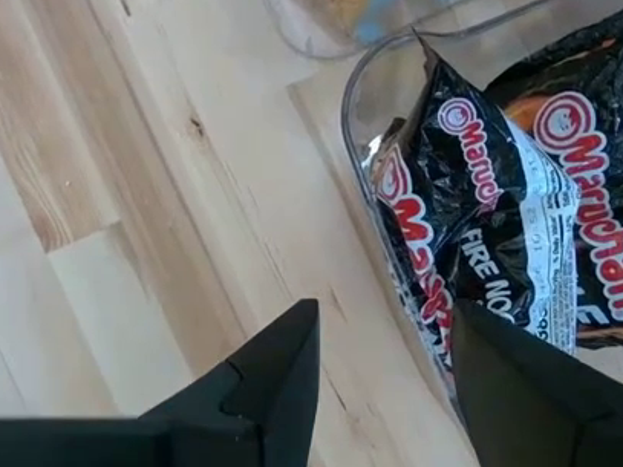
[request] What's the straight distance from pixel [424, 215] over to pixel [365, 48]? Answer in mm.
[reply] 147 millimeters
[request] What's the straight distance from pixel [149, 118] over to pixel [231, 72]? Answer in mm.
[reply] 51 millimeters
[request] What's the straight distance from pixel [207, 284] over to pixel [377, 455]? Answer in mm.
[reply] 129 millimeters
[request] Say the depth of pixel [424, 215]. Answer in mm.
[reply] 160 millimeters
